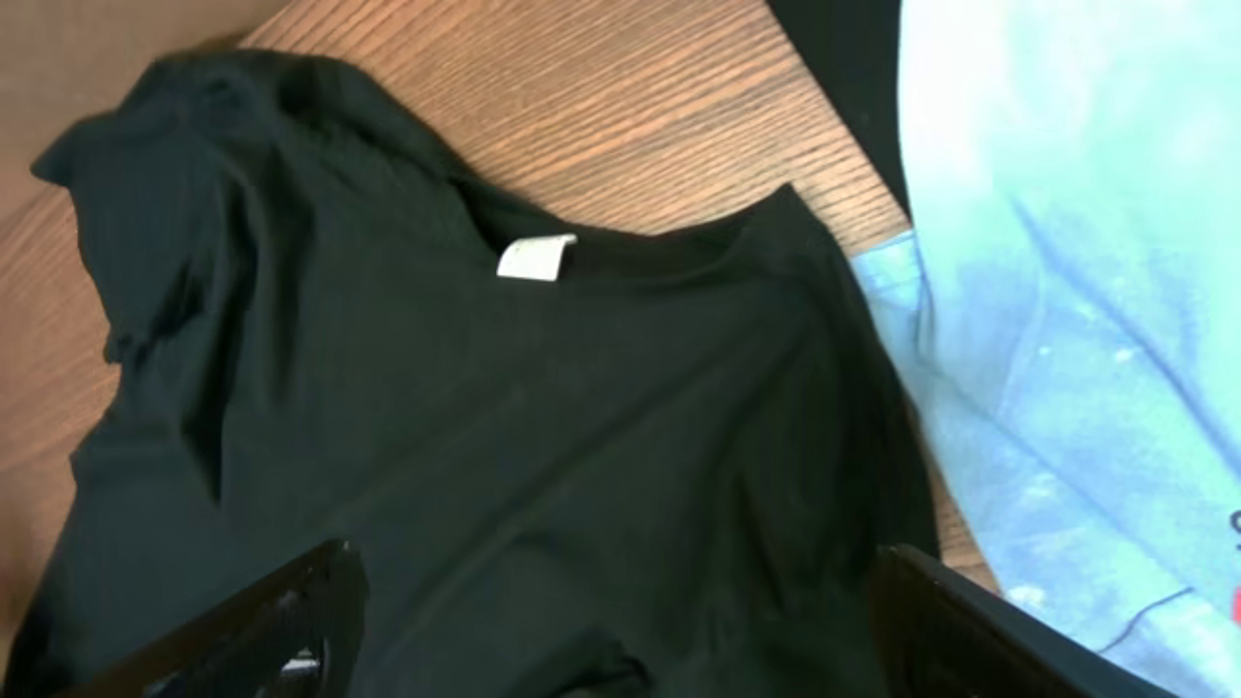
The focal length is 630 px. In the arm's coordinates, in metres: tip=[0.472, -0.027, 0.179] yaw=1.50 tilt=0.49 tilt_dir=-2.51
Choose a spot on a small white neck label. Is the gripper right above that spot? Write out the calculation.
Small white neck label: at (532, 254)
Going straight down, the gripper lands at: (756, 408)
Offset right in the picture ≈ -0.106 m
Offset up in the picture ≈ 0.066 m
Picture right, in the arm's axes = (cos(yaw), sin(yaw)) = (cos(1.50), sin(1.50)) = (0.071, 0.997)
Picture up, in the arm's axes = (-sin(yaw), cos(yaw)) = (-0.997, 0.071)
Move = offset right × picture right + offset up × picture up = -0.106 × (0.071, 0.997) + 0.066 × (-0.997, 0.071) = (-0.073, -0.101) m
Target = tip + move = (0.472, -0.027) + (-0.073, -0.101) = (0.399, -0.128) m
Distance to move = √((-0.073)² + (-0.101)²) = 0.125 m
Lined up (within 0.02 m)? 0.125 ≥ 0.02, so no
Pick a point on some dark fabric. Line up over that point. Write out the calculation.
Dark fabric: at (602, 452)
Going straight down, the gripper lands at: (756, 408)
Offset right in the picture ≈ -0.068 m
Offset up in the picture ≈ -0.024 m
Picture right, in the arm's axes = (cos(yaw), sin(yaw)) = (cos(1.50), sin(1.50)) = (0.071, 0.997)
Picture up, in the arm's axes = (-sin(yaw), cos(yaw)) = (-0.997, 0.071)
Move = offset right × picture right + offset up × picture up = -0.068 × (0.071, 0.997) + (-0.024) × (-0.997, 0.071) = (0.019, -0.070) m
Target = tip + move = (0.472, -0.027) + (0.019, -0.070) = (0.491, -0.097) m
Distance to move = √(0.019² + (-0.070)²) = 0.073 m
Lined up before the move (within 0.02 m)? 0.073 ≥ 0.02, so no
